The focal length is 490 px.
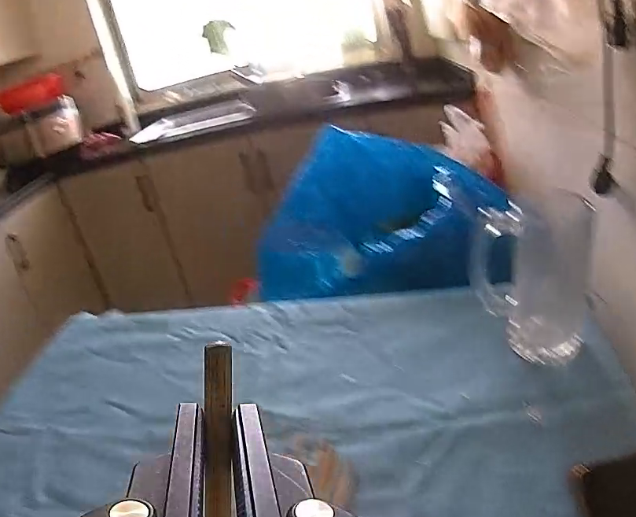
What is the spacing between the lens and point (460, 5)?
880 millimetres

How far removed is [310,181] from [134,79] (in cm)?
161.9

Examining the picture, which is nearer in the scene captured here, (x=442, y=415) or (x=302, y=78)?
(x=442, y=415)

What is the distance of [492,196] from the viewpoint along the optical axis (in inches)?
29.17

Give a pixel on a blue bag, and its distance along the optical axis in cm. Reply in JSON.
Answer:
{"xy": [361, 220], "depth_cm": 84.2}

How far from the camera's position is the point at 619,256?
1.958 feet

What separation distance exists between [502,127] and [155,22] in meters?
1.568

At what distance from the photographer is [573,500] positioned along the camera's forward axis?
0.305 meters

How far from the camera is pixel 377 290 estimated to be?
25.67 inches

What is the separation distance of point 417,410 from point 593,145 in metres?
0.504

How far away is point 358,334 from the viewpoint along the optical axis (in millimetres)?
536

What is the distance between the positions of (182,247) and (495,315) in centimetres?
131.7

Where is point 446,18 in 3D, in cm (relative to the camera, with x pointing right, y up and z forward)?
(43.4, 74.0, 134.7)

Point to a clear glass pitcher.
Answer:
(541,282)

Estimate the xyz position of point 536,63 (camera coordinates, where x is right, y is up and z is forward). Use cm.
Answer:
(42.8, 36.3, 79.4)

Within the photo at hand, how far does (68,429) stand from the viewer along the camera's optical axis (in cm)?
44.5

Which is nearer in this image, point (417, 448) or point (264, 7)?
point (417, 448)

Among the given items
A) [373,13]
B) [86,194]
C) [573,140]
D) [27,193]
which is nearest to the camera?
[573,140]

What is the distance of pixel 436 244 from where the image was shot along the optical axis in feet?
2.064
